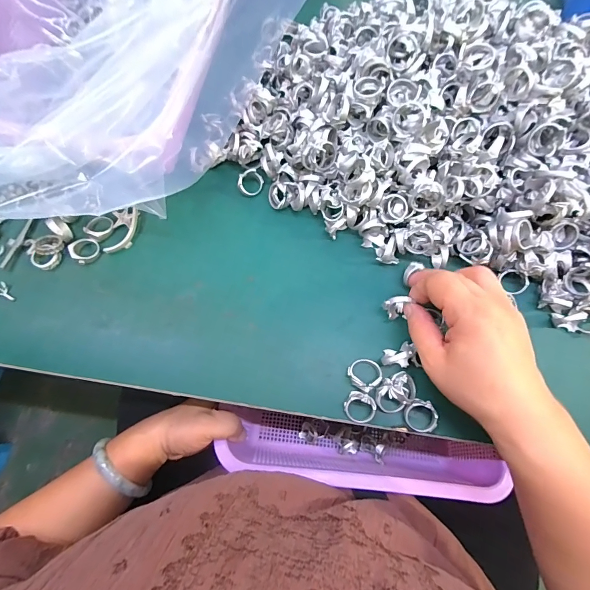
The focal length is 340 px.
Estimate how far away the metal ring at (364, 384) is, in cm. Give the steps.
Edges: (352, 362), (377, 386)
Actual span ≈ 2.8 cm
Span in pixels = √((377 − 352)² + (386 − 362)²) = 35 px
Distance from the camera = focal length × actual span ÷ span in pixels = 340 × 2.8 ÷ 35 = 27.2 cm
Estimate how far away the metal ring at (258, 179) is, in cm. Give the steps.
Edges: (251, 167), (251, 197)
Actual span ≈ 2.9 cm
Span in pixels = 197 − 167 = 30 px
Distance from the camera = focal length × actual span ÷ span in pixels = 340 × 2.9 ÷ 30 = 32.9 cm
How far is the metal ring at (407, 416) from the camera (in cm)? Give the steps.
Edges: (420, 399), (420, 433)
Actual span ≈ 2.7 cm
Span in pixels = 433 − 399 = 34 px
Distance from the camera = focal length × actual span ÷ span in pixels = 340 × 2.7 ÷ 34 = 27.0 cm
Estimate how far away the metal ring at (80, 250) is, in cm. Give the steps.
Edges: (67, 249), (100, 249)
Actual span ≈ 3.0 cm
Span in pixels = 100 − 67 = 33 px
Distance from the camera = focal length × actual span ÷ span in pixels = 340 × 3.0 ÷ 33 = 30.9 cm
